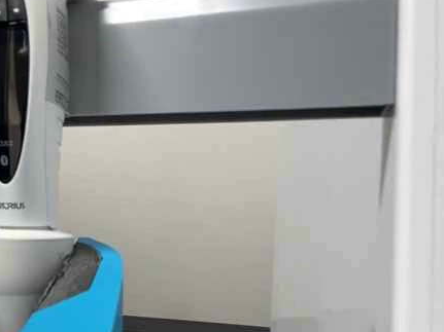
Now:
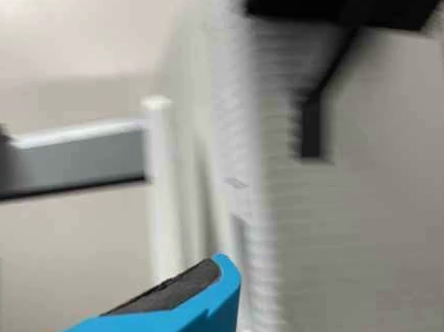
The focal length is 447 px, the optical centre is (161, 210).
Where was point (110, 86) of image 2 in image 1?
out of view
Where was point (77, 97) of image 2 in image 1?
out of view
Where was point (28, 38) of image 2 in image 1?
out of view
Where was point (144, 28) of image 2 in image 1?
out of view
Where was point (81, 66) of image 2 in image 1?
out of view
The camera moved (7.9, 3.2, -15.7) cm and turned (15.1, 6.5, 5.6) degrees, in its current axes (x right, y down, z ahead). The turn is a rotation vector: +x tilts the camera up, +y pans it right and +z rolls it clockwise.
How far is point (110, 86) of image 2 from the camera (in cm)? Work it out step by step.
Match in image 1: out of view, so can't triangulate
Depth by eye ≈ 86.6 cm
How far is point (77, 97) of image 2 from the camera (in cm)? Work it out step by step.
Match in image 1: out of view, so can't triangulate
Depth by eye ≈ 87.7 cm
